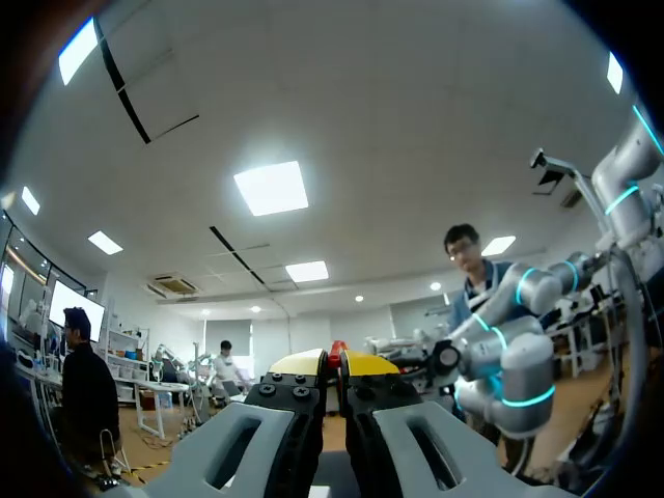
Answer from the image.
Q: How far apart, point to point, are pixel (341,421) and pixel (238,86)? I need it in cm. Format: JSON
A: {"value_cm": 474.3}
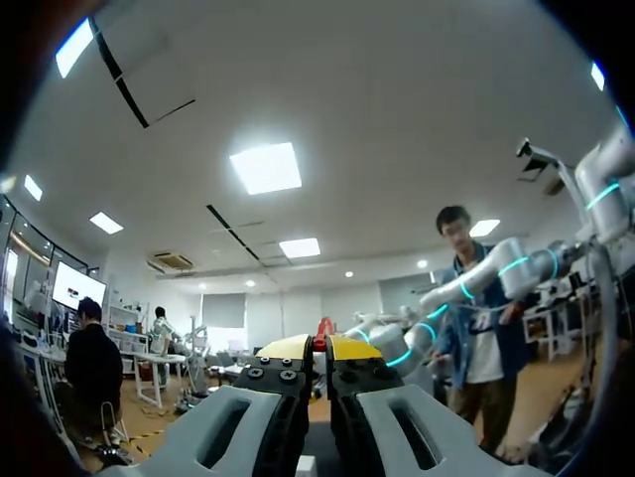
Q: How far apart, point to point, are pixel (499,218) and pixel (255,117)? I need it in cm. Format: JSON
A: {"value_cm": 454.9}
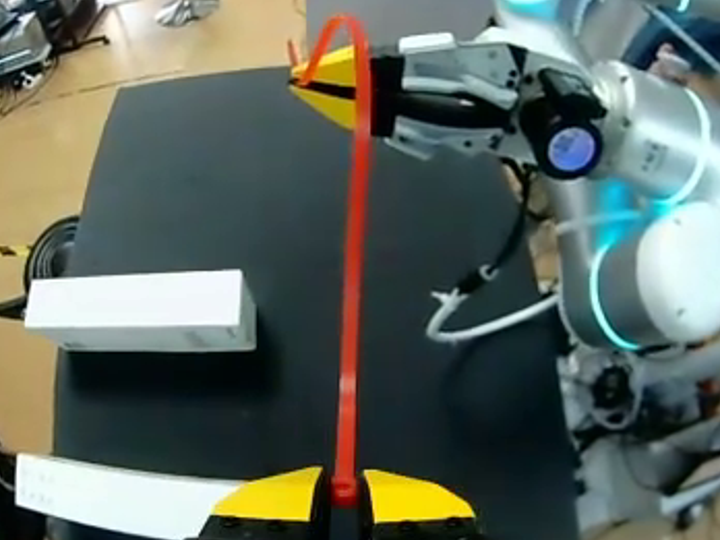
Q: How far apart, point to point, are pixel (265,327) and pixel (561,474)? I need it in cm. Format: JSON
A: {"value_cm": 43.6}
